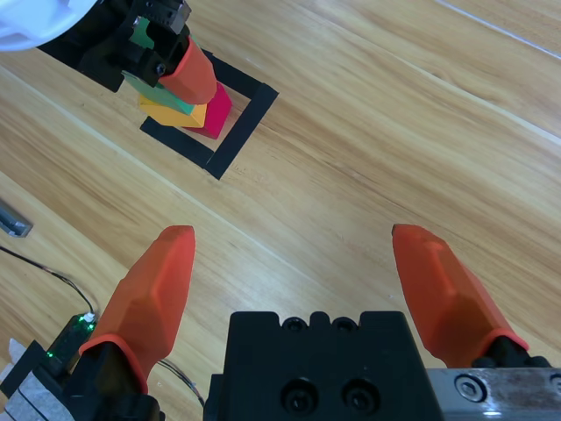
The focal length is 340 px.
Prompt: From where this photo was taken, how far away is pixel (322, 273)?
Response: 30.4 centimeters

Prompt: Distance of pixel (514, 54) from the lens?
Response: 30.6 centimeters

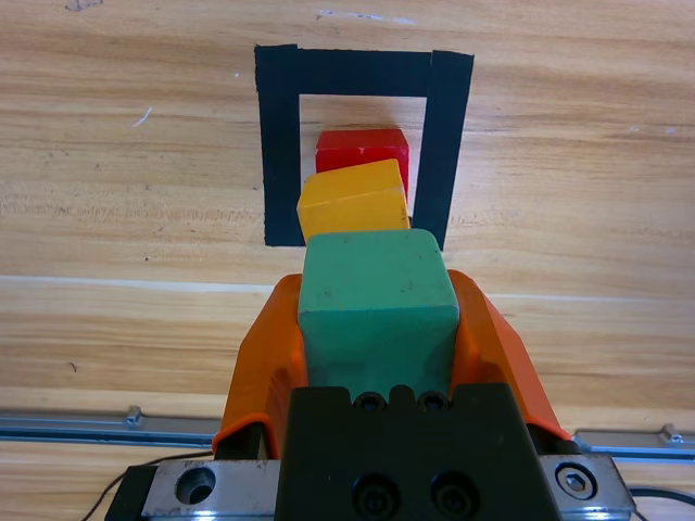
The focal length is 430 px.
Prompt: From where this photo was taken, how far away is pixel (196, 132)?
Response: 21.6 centimeters

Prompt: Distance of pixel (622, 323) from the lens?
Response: 26.9 centimeters

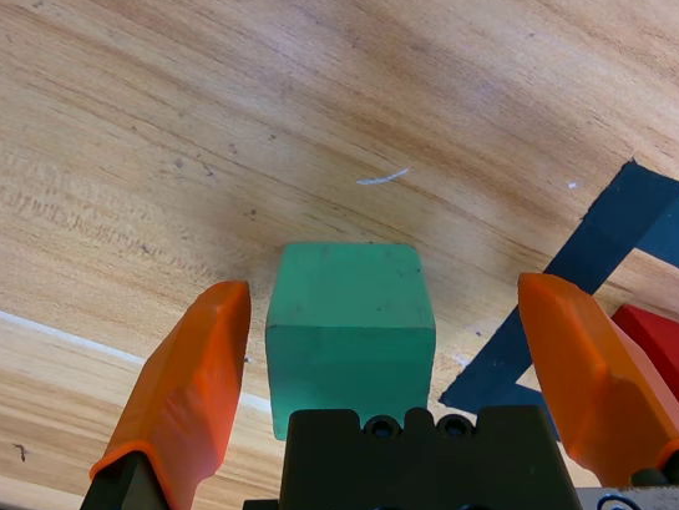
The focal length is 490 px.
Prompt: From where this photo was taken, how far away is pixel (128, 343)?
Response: 16.9 centimeters

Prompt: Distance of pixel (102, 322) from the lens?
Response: 16.5 centimeters

